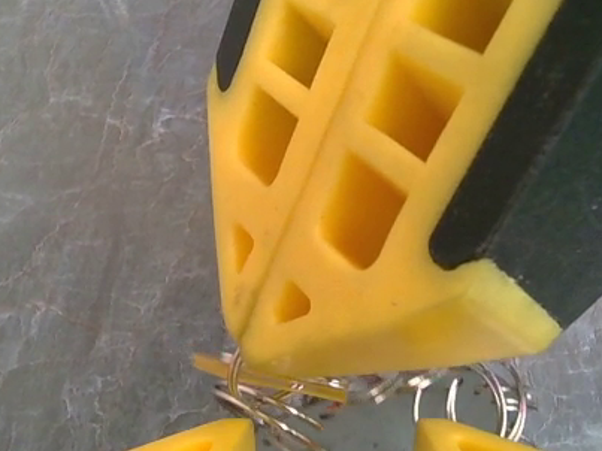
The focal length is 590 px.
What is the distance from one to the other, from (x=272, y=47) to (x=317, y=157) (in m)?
0.018

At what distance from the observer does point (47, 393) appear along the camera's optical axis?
253 mm

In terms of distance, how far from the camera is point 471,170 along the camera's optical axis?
0.053 meters

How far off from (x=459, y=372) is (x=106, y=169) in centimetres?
21.5

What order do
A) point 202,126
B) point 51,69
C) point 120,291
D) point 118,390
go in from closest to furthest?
point 118,390 < point 120,291 < point 202,126 < point 51,69

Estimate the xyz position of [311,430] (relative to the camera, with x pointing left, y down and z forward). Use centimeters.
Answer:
(-0.4, 8.3, 23.8)

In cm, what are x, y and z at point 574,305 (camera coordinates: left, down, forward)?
(-3.4, 1.0, 7.1)

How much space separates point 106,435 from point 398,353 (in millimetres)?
205

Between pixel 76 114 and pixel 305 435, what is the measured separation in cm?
23.7

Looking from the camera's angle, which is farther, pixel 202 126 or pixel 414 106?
pixel 202 126

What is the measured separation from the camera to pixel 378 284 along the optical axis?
2.39 inches

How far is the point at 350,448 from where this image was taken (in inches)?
9.16

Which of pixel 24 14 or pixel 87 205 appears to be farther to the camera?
pixel 24 14

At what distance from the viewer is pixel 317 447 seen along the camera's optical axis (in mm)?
234

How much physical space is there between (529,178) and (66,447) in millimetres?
240

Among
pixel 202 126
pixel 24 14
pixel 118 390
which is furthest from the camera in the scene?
pixel 24 14

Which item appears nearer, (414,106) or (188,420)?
(414,106)

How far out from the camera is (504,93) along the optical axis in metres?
0.051

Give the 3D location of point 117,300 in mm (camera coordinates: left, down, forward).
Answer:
(86, 35, 279)

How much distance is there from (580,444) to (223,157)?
214 mm

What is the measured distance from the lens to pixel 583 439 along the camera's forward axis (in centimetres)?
23.0

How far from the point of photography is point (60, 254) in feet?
0.972

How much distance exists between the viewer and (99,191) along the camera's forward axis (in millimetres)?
320
